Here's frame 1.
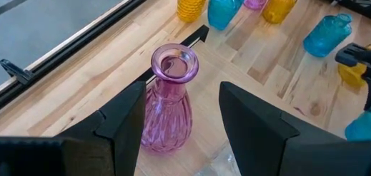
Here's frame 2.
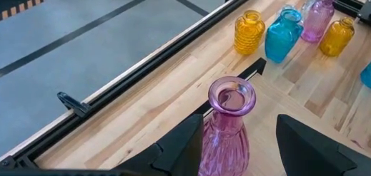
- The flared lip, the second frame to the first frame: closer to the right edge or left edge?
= left edge
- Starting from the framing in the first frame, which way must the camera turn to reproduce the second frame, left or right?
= left
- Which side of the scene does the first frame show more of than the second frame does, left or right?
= right
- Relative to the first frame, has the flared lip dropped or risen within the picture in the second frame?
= dropped
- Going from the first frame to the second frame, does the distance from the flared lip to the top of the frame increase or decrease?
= increase
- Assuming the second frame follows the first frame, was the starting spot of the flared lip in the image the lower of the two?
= no
